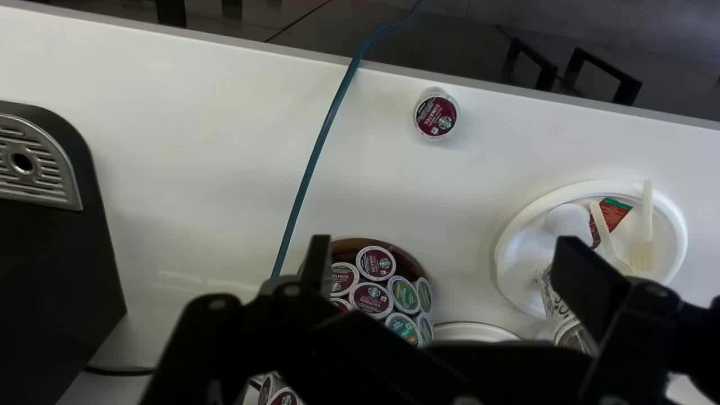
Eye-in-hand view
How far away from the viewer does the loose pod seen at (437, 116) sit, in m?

~0.418 m

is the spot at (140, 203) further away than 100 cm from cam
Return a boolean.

false

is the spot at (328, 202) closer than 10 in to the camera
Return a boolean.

false

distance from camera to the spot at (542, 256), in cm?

~49.9 cm

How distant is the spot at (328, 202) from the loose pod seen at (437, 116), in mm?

~165 mm

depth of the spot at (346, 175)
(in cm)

~47.4 cm

